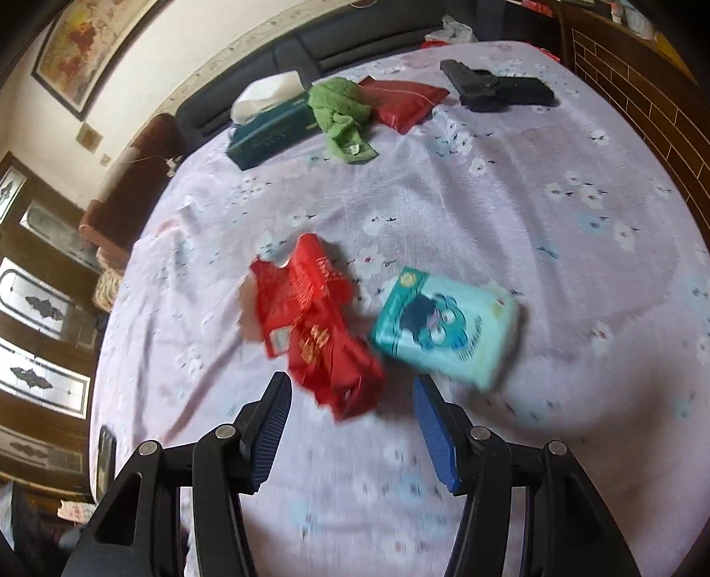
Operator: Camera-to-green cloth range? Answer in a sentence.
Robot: The green cloth lies at roughly 26.7 centimetres from the camera.
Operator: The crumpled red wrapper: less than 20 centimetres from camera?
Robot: Yep.
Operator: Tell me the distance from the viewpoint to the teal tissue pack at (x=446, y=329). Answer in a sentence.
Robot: In camera coordinates, the teal tissue pack at (x=446, y=329) has a depth of 13.8 centimetres.
